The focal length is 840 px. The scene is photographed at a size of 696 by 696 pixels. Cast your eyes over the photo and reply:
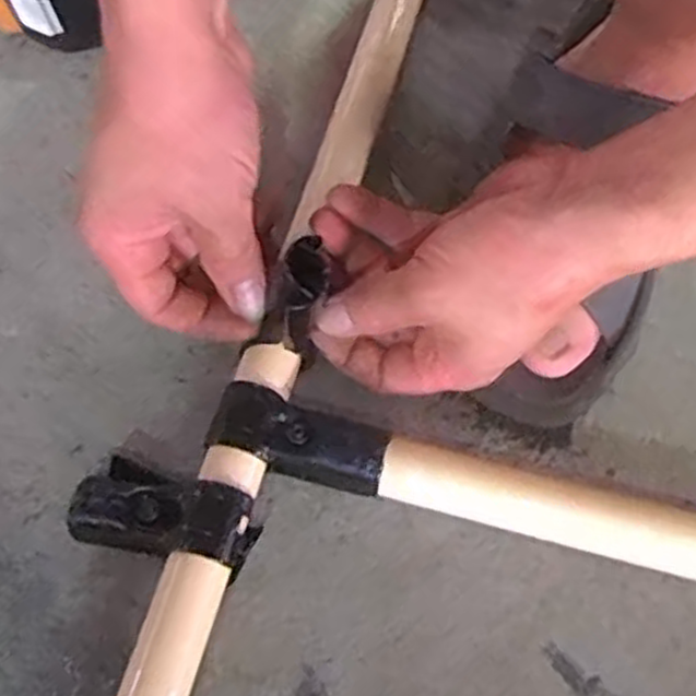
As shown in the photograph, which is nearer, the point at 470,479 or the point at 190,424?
the point at 470,479

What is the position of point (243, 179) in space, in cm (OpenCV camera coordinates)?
(-4.2, -6.7, 33.5)

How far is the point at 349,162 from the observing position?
1.493 feet

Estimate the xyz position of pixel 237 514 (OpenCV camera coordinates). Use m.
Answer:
(-0.048, 0.073, 0.369)

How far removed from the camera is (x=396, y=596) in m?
0.379

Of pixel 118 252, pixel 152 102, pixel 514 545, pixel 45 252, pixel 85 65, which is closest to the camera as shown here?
pixel 152 102

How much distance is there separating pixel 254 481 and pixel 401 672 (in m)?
0.105

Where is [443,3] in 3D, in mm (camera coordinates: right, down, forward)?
(62, -224, 543)

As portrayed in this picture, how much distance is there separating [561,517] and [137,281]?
211mm

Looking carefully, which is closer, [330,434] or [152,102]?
[152,102]

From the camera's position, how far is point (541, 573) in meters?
0.380

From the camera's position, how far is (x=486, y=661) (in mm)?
365

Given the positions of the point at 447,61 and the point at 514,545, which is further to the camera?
the point at 447,61

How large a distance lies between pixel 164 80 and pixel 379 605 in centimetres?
23.9

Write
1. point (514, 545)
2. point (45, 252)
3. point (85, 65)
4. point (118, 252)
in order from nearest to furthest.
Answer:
point (118, 252)
point (514, 545)
point (45, 252)
point (85, 65)

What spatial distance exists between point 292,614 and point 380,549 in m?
0.049

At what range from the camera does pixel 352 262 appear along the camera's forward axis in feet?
1.309

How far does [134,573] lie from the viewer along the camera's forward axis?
0.381 m

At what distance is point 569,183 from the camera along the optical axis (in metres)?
0.321

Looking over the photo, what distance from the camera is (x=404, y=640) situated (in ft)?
1.216

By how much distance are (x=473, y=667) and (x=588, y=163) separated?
217 millimetres

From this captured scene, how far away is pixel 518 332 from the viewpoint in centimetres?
33.7

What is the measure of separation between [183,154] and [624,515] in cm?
24.0
